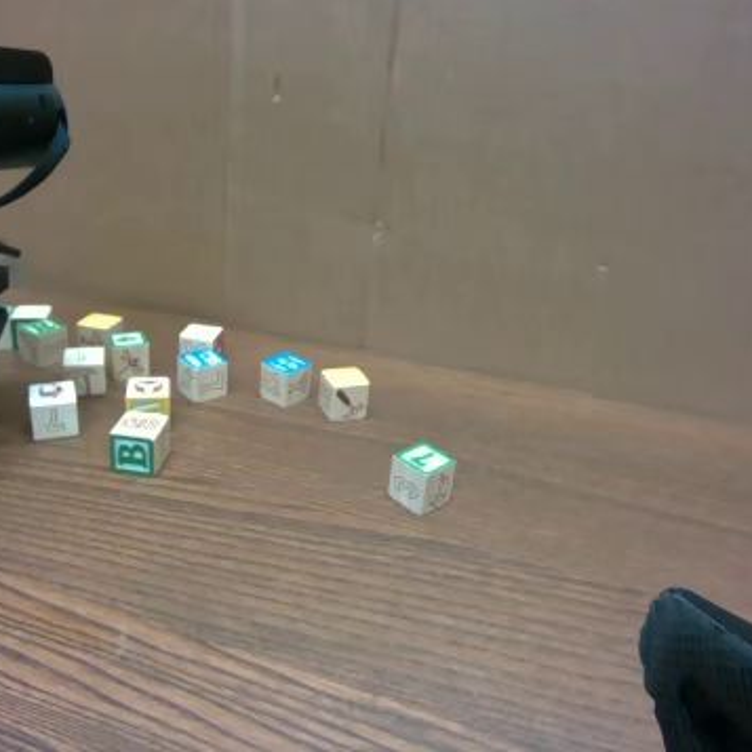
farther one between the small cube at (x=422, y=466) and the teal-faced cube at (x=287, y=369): the teal-faced cube
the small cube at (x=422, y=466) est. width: 38 millimetres
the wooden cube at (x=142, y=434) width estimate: 37 millimetres
